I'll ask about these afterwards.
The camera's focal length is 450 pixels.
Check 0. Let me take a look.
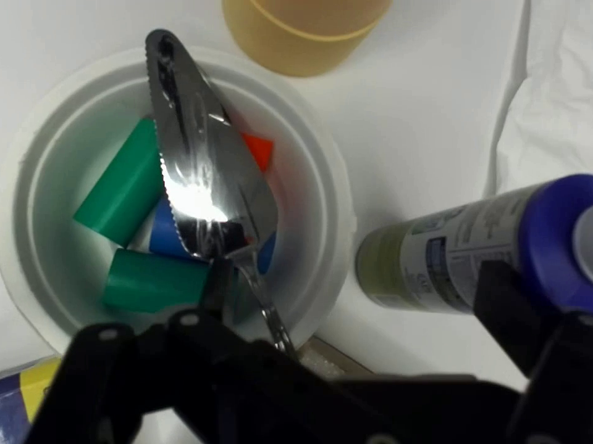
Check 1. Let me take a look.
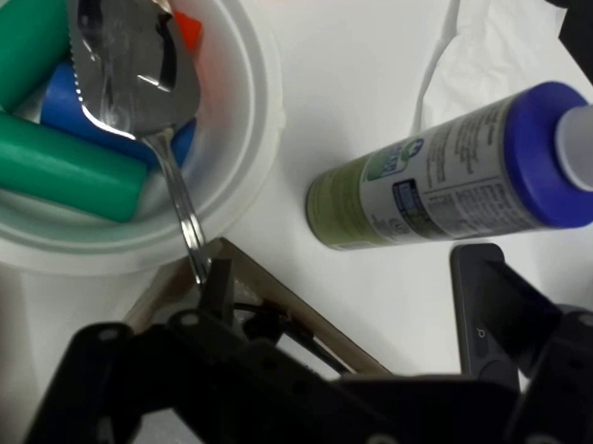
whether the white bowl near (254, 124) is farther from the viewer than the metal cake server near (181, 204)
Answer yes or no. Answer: yes
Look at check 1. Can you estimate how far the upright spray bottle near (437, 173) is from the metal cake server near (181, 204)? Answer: around 9.8 cm
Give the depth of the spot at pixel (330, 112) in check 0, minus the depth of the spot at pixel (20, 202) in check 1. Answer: 11.9 cm
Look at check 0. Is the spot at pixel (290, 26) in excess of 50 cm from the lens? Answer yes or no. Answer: no
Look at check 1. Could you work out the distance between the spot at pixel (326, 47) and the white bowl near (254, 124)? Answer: around 11.9 cm
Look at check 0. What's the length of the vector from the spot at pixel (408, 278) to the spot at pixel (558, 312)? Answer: around 9.0 cm
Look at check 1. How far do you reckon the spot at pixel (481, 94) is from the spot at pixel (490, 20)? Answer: around 6.5 cm
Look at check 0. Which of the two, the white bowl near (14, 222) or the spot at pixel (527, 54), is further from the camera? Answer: the spot at pixel (527, 54)
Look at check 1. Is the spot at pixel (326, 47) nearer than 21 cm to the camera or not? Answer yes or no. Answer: no
